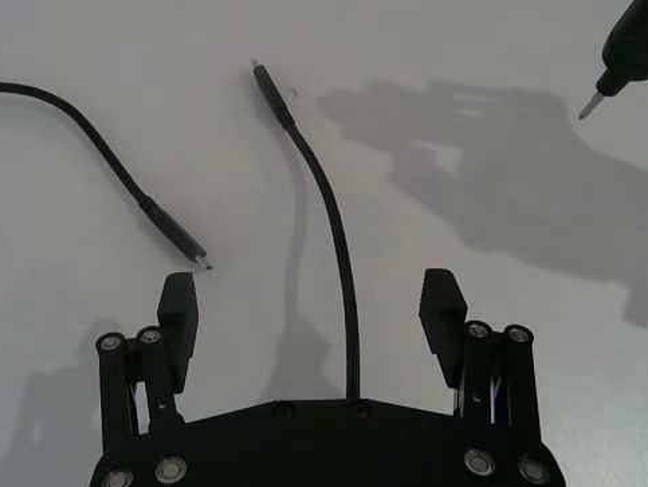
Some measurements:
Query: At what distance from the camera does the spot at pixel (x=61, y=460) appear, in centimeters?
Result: 18 cm
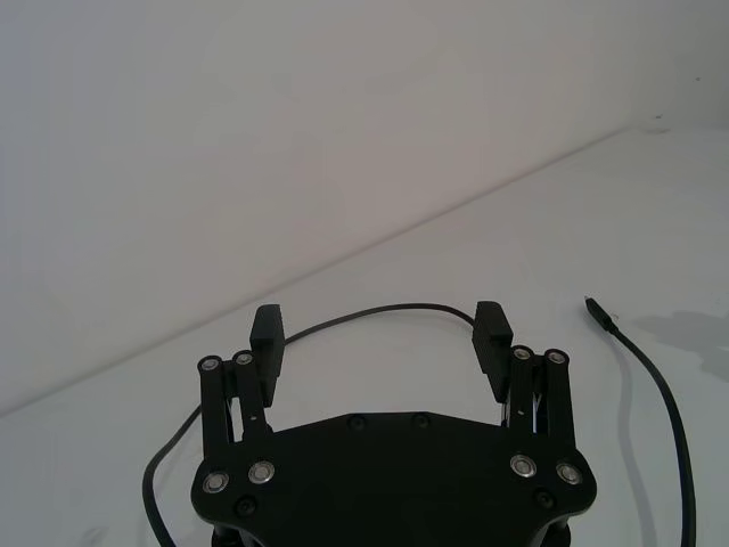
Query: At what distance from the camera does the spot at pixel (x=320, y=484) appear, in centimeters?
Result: 10 cm
